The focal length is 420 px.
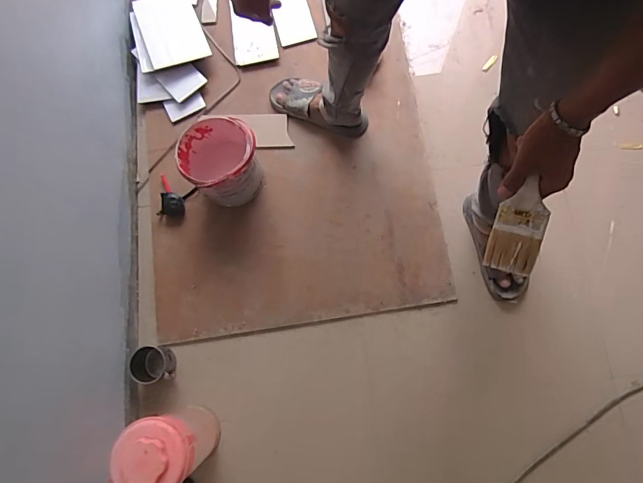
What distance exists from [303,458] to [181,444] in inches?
13.59

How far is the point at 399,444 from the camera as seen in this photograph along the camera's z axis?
103.3cm

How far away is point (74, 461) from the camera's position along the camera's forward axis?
76.8cm

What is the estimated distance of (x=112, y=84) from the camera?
1119 mm

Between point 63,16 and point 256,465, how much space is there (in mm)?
1153

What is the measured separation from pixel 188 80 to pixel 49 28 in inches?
14.08

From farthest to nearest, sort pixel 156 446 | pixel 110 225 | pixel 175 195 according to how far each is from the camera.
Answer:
pixel 175 195, pixel 110 225, pixel 156 446

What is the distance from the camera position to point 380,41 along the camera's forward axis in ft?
2.778

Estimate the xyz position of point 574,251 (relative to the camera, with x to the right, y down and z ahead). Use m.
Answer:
(0.685, 0.027, 1.120)

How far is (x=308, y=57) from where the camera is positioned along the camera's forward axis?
124.0 centimetres

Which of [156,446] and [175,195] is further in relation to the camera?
[175,195]

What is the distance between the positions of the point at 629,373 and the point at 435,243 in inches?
22.88

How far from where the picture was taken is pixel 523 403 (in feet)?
3.482

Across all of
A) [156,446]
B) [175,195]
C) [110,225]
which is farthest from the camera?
[175,195]

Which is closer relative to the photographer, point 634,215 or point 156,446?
point 156,446

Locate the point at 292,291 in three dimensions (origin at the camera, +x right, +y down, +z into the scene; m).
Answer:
(-0.075, 0.133, 1.128)

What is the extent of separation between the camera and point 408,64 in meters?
1.243

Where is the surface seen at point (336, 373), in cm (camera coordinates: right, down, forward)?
(4.1, 34.5, 110.5)

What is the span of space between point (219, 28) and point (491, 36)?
2.684ft

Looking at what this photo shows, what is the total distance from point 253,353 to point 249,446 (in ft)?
0.736

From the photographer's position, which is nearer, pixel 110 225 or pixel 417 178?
pixel 110 225

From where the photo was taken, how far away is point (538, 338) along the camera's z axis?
1089 millimetres

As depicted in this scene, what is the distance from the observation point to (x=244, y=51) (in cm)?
125.1
